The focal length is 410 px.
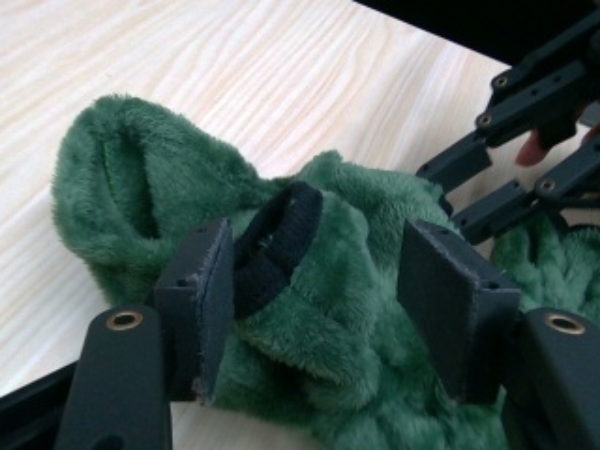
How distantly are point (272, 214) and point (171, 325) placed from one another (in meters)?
0.078

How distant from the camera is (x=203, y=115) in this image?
0.253m

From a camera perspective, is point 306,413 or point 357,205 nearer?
point 306,413

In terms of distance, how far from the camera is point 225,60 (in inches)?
11.30

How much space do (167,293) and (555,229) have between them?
0.689 feet

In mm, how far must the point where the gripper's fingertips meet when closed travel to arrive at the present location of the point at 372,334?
46

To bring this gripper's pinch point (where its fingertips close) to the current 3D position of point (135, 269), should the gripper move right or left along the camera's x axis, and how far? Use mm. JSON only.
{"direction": "left", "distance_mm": 64}

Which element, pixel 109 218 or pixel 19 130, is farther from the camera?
pixel 19 130

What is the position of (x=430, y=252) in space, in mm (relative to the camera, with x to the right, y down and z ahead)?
(28, 6, 89)

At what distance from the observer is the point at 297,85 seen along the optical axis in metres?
0.286

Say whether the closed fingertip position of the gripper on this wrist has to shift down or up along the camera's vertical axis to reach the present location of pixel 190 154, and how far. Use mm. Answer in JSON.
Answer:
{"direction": "up", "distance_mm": 34}

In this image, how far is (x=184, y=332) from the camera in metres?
0.072

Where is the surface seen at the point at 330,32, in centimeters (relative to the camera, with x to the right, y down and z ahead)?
(2.5, -15.6, 33.0)

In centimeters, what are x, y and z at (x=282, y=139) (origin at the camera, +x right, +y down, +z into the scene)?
(-1.1, -5.3, 25.2)

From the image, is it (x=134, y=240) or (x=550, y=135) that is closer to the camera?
(x=134, y=240)

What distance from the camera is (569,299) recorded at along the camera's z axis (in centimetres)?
19.6

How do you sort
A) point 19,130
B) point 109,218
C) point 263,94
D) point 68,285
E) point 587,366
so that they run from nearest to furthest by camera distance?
point 587,366
point 109,218
point 68,285
point 19,130
point 263,94

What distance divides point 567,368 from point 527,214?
0.486 ft

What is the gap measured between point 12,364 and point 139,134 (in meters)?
0.105

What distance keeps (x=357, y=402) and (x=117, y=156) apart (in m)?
0.123

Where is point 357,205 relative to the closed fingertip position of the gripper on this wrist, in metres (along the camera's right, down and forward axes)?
(0.020, -0.016, 0.065)

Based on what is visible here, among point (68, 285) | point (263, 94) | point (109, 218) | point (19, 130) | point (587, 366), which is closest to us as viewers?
point (587, 366)

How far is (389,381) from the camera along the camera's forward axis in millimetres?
151

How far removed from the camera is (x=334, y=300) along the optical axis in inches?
5.53

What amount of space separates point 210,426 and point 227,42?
0.848ft

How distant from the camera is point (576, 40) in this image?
0.647 feet

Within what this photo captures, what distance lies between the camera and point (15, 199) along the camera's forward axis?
0.196 m
